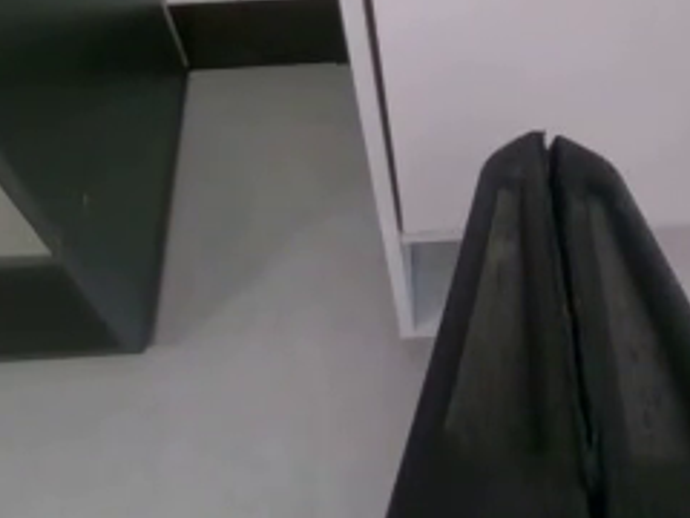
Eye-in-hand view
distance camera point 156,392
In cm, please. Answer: 67.5
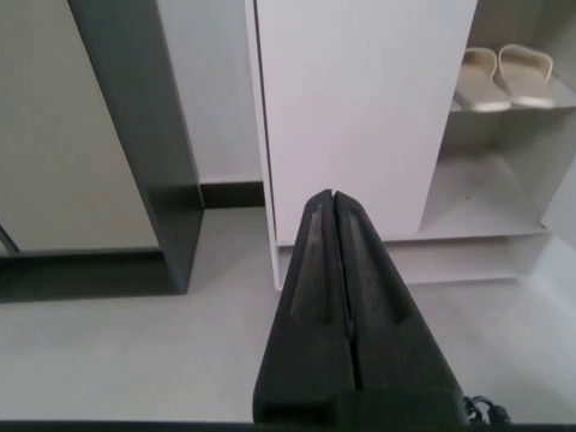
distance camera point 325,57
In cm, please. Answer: 47.8
